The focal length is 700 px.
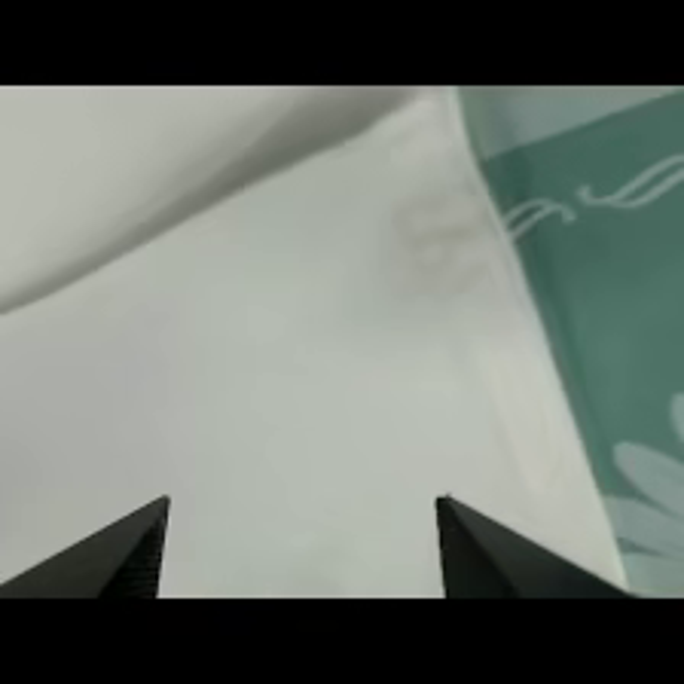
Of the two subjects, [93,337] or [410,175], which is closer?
[410,175]

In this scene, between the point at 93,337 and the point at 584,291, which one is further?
the point at 93,337

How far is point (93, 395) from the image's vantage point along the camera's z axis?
330mm

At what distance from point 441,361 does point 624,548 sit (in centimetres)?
8.2

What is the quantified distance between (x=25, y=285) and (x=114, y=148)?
0.302ft

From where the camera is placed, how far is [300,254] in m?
0.241

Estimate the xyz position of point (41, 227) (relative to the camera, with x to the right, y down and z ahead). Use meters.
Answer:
(-0.111, -0.066, 0.304)

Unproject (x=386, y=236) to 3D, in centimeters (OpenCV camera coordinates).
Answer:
(2.8, -4.6, 22.3)

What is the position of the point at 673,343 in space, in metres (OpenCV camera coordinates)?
(0.103, -0.010, 0.193)

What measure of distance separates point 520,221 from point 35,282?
0.219 metres

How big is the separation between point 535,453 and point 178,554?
18.8cm

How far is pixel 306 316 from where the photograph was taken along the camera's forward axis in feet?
0.820

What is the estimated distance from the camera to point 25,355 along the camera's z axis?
344 millimetres

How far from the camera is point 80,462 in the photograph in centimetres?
35.5

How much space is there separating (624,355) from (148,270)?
0.584ft

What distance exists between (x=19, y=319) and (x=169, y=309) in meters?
0.096

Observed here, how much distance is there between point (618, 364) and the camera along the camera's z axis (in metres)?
0.202

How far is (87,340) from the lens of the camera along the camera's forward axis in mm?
318

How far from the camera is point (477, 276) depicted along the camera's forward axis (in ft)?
0.700

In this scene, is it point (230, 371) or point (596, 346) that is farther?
point (230, 371)

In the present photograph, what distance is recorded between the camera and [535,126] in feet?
0.622
